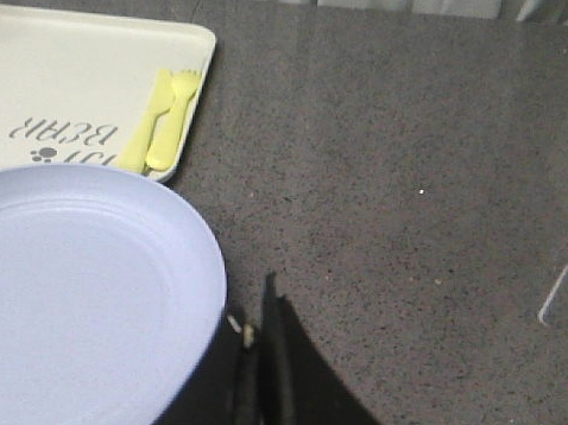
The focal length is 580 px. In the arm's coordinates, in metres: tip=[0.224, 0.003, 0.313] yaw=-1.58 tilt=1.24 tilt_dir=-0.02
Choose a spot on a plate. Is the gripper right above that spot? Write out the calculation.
Plate: at (49, 297)
Where the gripper would land: below the picture
Offset right in the picture ≈ -0.125 m
Offset up in the picture ≈ 0.170 m
Picture right, in the arm's axes = (cos(yaw), sin(yaw)) = (cos(-1.58), sin(-1.58)) = (-0.009, -1.000)
Picture up, in the arm's axes = (-sin(yaw), cos(yaw)) = (1.000, -0.009)
Move = offset right × picture right + offset up × picture up = -0.125 × (-0.009, -1.000) + 0.170 × (1.000, -0.009) = (0.171, 0.123) m
Goal = tip + move = (0.224, 0.003) + (0.171, 0.123) = (0.395, 0.126) m
Distance to move = √(0.171² + 0.123²) = 0.211 m
Lined up (within 0.02 m)? 0.211 ≥ 0.02, so no
